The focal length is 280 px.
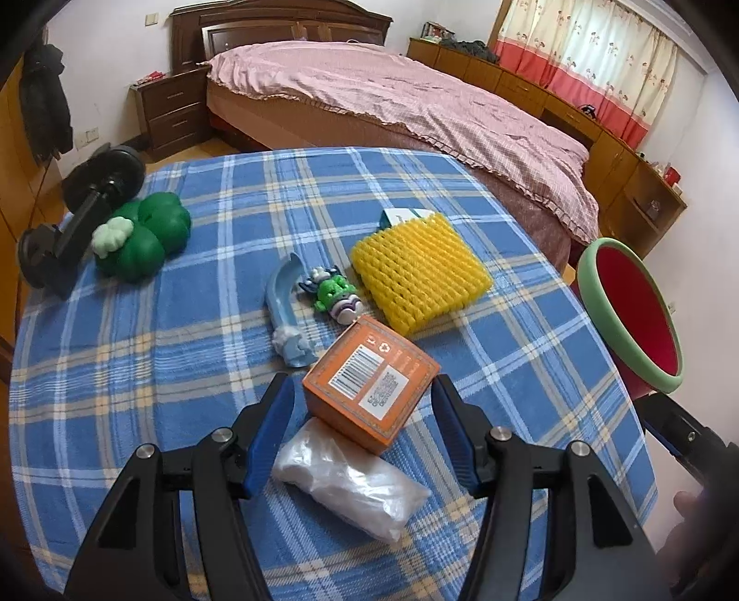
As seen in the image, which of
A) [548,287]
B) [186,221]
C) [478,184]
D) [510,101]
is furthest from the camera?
[510,101]

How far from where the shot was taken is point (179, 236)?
18.3cm

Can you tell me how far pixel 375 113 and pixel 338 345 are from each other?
0.85 meters

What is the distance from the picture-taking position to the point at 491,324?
0.666 ft

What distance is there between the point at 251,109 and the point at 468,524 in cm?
144.6

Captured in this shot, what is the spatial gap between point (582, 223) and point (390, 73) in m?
1.32

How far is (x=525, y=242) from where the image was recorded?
0.28 metres

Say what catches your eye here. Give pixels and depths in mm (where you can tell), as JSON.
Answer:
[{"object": "green clover toy", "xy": [142, 235], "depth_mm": 159}, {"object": "blue checked cloth", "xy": [153, 365], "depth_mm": 138}, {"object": "blue toy sword", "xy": [278, 300], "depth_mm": 171}, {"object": "crumpled clear plastic bag", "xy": [351, 487]}, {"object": "black dumbbell", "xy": [79, 217]}, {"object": "little green toy", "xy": [334, 296], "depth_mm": 173}]

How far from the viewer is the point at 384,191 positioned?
0.920 feet

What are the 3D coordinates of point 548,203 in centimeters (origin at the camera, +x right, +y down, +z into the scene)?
(44.4, -25.1, 55.6)

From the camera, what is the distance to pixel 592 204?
56.0 cm

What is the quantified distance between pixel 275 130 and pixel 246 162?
937 mm

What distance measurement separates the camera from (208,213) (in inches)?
8.64

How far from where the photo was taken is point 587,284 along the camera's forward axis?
0.866 ft

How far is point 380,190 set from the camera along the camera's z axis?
0.28 meters

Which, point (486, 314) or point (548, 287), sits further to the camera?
point (548, 287)

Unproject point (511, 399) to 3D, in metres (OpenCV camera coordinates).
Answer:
(0.100, 0.064, 0.169)

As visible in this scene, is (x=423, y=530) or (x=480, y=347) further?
(x=480, y=347)
